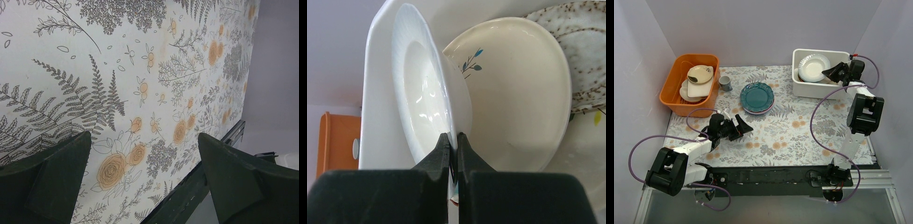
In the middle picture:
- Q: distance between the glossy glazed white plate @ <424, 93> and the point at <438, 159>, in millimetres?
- ~145 millimetres
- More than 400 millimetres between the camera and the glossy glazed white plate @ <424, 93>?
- no
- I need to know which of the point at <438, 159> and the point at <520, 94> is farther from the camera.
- the point at <520, 94>
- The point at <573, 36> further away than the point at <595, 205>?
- yes
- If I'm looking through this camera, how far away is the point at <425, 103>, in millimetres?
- ~223 millimetres
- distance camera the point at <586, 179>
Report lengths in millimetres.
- ~147 millimetres
